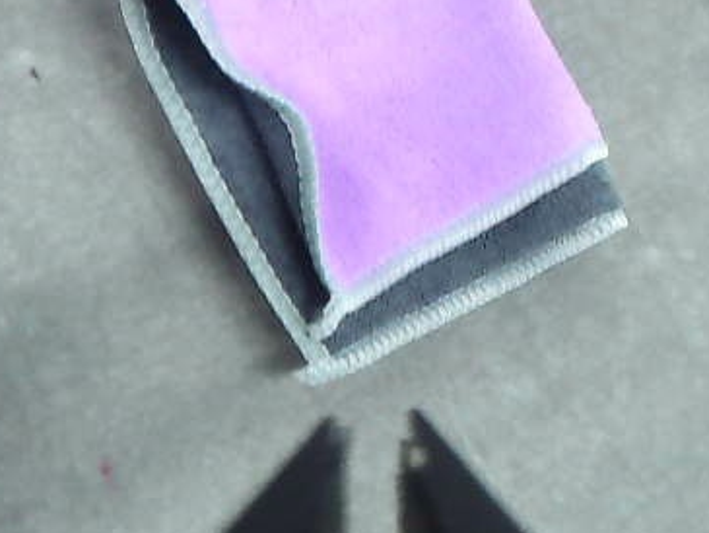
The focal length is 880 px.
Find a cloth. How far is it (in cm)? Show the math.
Pixel: (387, 127)
Edge pixels: (206, 186), (535, 13)
Apparent size = sqrt((535 - 206)^2 + (186 - 13)^2) = 372 px
True size ≈ 12.2 cm
Depth = focal length * true size / apparent size = 880 * 12.2 / 372 = 28.9 cm
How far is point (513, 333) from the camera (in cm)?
27.8
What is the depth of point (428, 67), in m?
0.273
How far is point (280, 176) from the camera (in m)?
0.258
